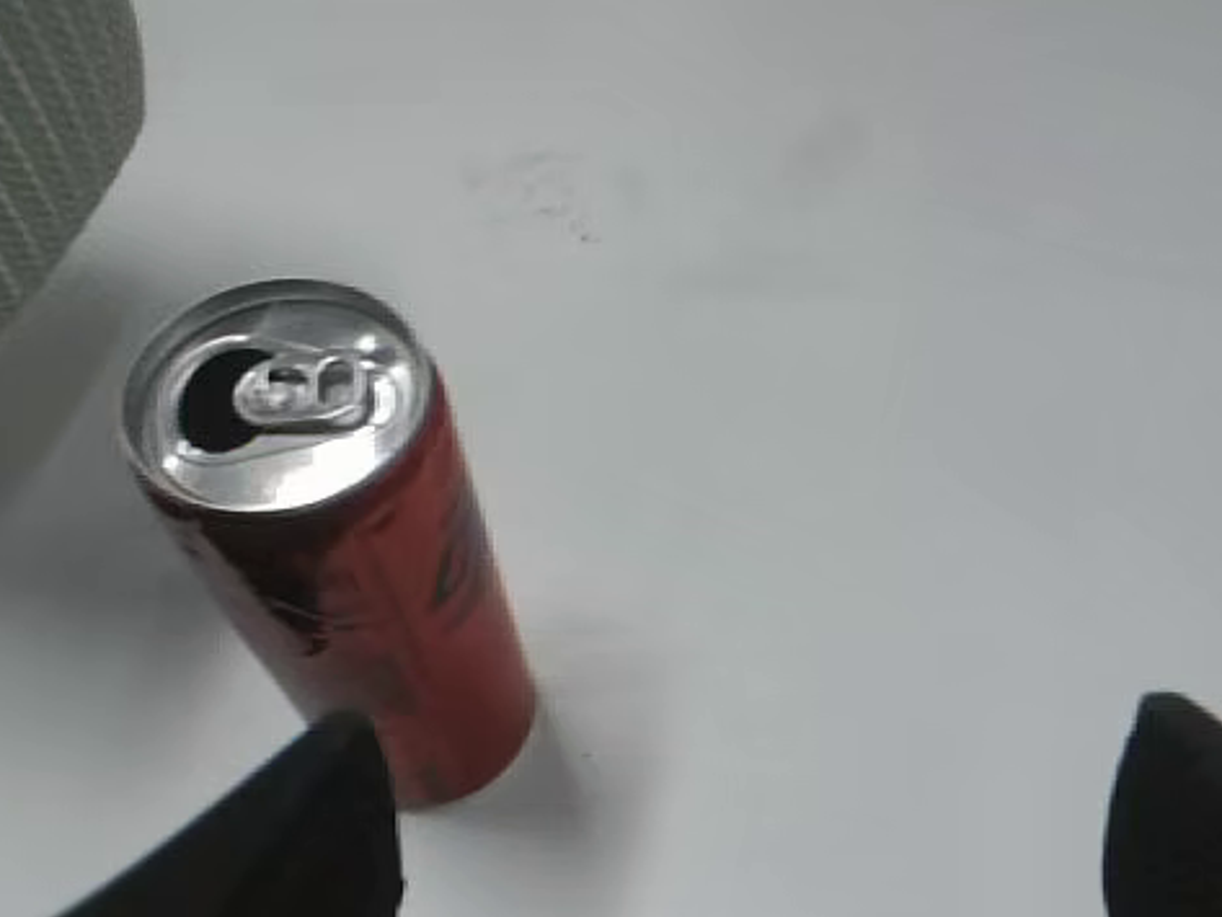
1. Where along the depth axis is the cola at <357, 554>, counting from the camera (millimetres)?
229 millimetres.
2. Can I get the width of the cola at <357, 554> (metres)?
Something like 0.053 metres.
